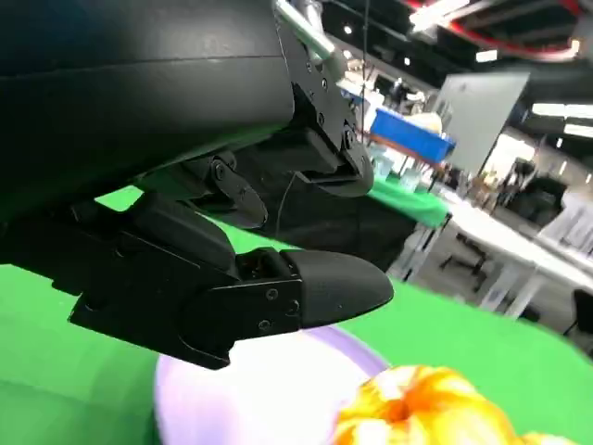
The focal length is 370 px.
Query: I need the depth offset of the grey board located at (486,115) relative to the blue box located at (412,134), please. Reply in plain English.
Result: The depth gap between the blue box located at (412,134) and the farther grey board located at (486,115) is 22.3 centimetres.
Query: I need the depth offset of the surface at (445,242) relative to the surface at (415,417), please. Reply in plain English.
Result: The depth gap between the surface at (415,417) and the farther surface at (445,242) is 413.0 centimetres.
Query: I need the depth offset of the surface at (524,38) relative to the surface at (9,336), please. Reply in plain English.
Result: The depth gap between the surface at (9,336) and the farther surface at (524,38) is 467.9 centimetres.
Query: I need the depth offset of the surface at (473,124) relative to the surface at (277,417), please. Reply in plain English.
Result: The depth gap between the surface at (277,417) and the farther surface at (473,124) is 110.0 centimetres.
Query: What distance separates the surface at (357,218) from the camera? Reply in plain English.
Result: The surface at (357,218) is at a depth of 98.7 centimetres.
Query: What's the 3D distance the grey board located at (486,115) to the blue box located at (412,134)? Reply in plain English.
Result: The distance from the grey board located at (486,115) to the blue box located at (412,134) is 41.9 centimetres.
